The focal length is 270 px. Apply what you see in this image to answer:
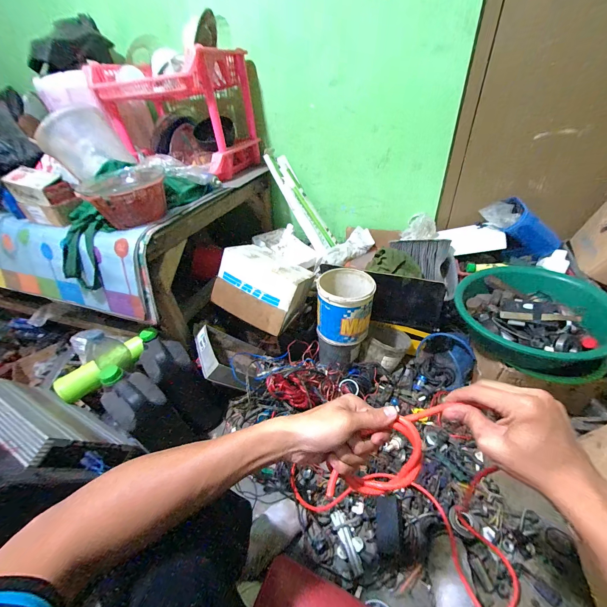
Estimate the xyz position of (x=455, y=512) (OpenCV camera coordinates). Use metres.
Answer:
(0.355, 0.486, 0.633)

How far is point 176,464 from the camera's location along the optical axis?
278 millimetres

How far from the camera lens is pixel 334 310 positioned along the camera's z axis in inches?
32.76

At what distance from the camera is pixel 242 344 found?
1.021 meters

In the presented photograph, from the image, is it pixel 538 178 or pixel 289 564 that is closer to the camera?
pixel 289 564

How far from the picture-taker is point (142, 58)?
91.1 cm

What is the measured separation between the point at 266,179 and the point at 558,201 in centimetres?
104.9

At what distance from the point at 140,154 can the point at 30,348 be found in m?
0.955

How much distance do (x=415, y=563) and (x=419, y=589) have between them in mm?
39

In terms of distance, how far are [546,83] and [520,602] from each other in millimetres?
1288

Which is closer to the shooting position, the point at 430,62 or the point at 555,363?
the point at 555,363

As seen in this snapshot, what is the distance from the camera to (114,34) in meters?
1.005

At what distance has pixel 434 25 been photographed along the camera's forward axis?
2.489 feet

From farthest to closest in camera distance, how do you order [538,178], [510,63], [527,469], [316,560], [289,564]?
[538,178] > [510,63] > [316,560] > [289,564] > [527,469]

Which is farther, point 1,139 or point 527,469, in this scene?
point 1,139

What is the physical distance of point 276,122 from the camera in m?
1.054

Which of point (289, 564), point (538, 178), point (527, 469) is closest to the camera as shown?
point (527, 469)

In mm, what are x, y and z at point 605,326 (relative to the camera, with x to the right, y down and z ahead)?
(737, 55, 663)

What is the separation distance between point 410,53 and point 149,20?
890mm

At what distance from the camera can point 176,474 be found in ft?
0.890

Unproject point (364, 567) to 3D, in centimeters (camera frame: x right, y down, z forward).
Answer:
(13.4, 58.0, 59.6)

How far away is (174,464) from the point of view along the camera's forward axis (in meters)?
0.277

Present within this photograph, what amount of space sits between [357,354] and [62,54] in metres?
1.342
